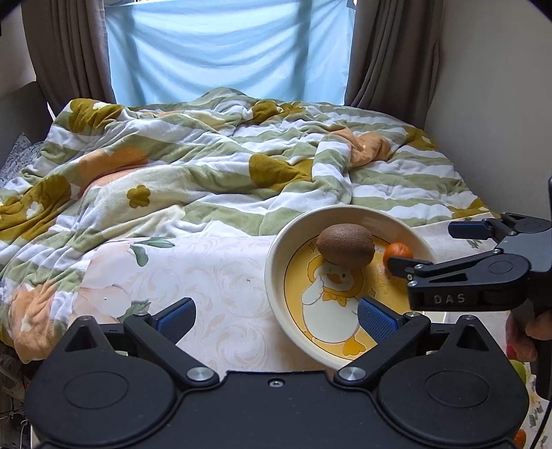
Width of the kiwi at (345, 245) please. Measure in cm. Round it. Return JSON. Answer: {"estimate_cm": 6}
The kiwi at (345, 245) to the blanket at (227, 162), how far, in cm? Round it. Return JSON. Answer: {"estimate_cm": 48}
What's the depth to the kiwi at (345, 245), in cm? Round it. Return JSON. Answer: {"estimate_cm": 25}
